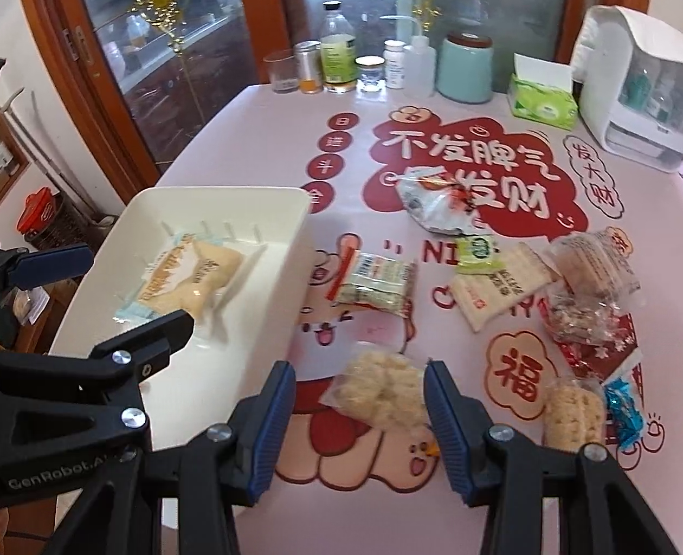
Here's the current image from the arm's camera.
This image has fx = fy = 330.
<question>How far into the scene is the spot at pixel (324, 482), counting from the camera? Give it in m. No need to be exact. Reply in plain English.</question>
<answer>The spot at pixel (324, 482) is at a depth of 0.24 m.</answer>
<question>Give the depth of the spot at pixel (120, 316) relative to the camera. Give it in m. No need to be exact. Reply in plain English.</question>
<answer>From where the picture was taken, the spot at pixel (120, 316) is about 0.34 m away.</answer>
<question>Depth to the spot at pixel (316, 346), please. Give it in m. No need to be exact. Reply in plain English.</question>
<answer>The distance between the camera and the spot at pixel (316, 346) comes out to 0.31 m.</answer>
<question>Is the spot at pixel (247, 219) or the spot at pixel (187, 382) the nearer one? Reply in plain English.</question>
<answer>For the spot at pixel (247, 219) versus the spot at pixel (187, 382), closer to the camera is the spot at pixel (187, 382).</answer>
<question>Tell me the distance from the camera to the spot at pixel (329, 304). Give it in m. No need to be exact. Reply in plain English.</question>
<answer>Along the camera's viewing axis, the spot at pixel (329, 304) is 0.34 m out.</answer>
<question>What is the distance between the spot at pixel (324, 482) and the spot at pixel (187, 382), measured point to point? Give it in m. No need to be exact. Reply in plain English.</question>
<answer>From the spot at pixel (324, 482) to the spot at pixel (187, 382) it is 0.17 m.</answer>
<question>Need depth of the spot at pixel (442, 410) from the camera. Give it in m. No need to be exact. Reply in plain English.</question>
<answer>From the lens, the spot at pixel (442, 410) is about 0.09 m away.</answer>
